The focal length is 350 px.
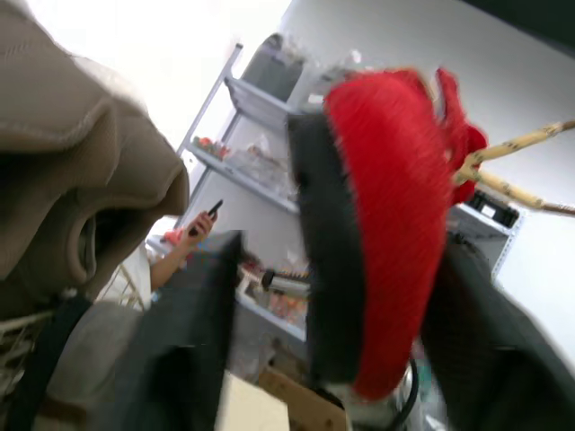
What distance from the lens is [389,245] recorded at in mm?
65

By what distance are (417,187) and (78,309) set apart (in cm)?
18.0

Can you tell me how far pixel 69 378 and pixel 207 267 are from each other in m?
0.140

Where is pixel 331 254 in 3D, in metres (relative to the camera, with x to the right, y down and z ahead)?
(0.008, 0.007, 0.068)

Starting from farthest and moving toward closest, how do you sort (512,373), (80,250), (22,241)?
(80,250) → (22,241) → (512,373)

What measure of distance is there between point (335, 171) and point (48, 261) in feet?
0.562

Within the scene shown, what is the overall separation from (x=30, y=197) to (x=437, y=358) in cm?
15.0

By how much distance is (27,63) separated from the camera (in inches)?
4.11

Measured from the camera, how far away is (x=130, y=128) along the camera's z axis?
0.193m

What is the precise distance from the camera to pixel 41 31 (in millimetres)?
113

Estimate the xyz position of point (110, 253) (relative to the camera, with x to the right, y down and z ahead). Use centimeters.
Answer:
(-10.5, 2.2, 20.8)

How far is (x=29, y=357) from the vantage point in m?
0.168

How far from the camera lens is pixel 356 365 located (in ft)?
0.251

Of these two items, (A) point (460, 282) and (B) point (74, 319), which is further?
(B) point (74, 319)

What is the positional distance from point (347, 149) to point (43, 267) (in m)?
0.176

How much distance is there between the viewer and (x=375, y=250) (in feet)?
0.215

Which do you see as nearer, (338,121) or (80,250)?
(338,121)

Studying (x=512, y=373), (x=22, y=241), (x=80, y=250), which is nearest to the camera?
(x=512, y=373)

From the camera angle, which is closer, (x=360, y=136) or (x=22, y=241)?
(x=360, y=136)

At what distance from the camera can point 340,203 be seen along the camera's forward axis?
69 millimetres

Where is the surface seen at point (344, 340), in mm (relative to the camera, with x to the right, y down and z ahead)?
(12, 26, 74)

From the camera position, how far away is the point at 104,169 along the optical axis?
0.433ft
